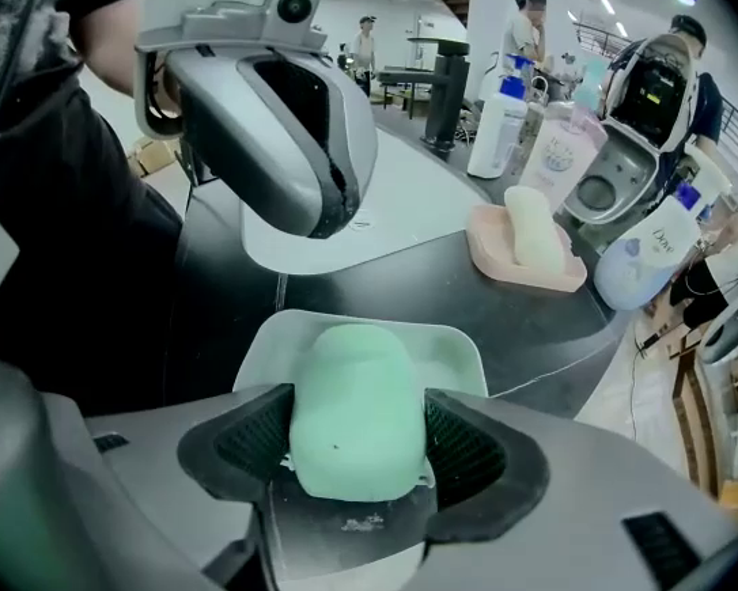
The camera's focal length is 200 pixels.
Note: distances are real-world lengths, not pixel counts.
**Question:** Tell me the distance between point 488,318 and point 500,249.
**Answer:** 7.1 cm

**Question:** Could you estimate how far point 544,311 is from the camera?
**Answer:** 15.1 cm

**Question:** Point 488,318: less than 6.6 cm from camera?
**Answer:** no

